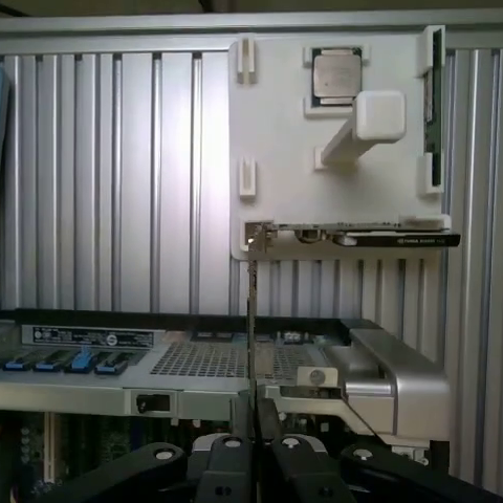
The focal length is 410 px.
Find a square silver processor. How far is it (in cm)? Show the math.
Pixel: (335, 73)
Endpoints: (336, 49), (336, 105)
Apparent span = 105 - 49 = 56 px
True span ≈ 5.0 cm
Depth = focal length · true span / apparent span = 410 · 5.0 / 56 = 36.6 cm
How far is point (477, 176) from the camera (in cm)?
38.7
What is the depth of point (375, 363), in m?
0.27
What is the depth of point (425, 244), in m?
0.32
